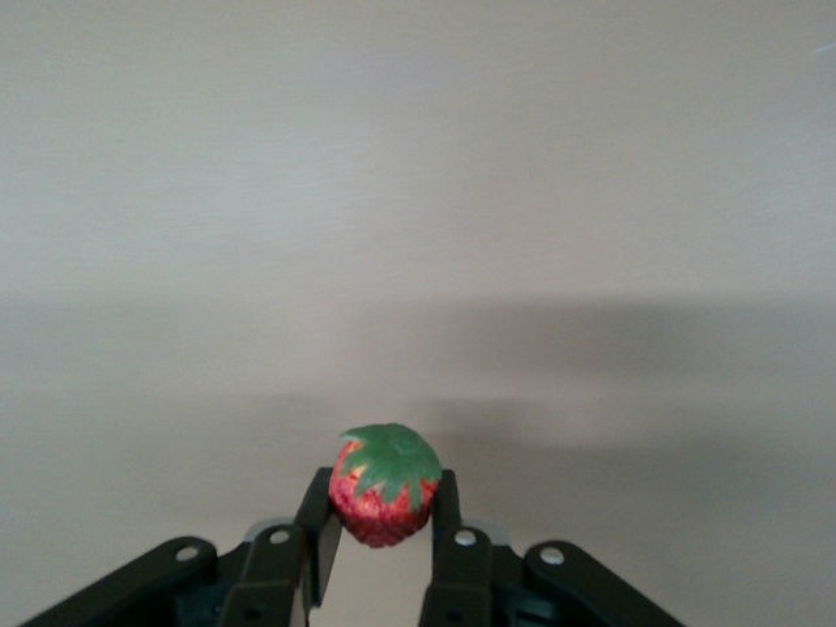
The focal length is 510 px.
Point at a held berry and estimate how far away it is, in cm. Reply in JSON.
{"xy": [384, 485], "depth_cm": 13.1}
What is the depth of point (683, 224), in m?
0.198
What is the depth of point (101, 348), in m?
0.227
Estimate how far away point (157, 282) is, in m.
0.221
